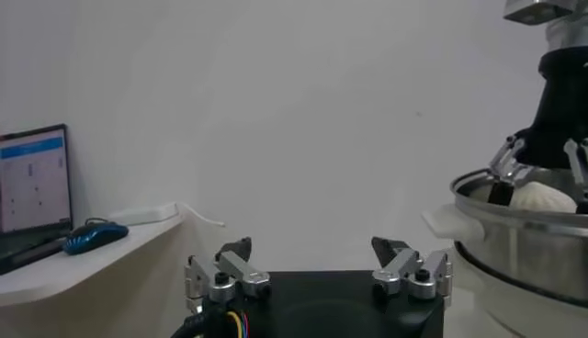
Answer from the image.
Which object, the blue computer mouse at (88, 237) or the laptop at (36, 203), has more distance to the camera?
Comparing the laptop at (36, 203) and the blue computer mouse at (88, 237), the more distant object is the laptop.
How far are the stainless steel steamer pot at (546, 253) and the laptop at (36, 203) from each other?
The laptop at (36, 203) lies at a distance from the stainless steel steamer pot at (546, 253) of about 91.8 centimeters.
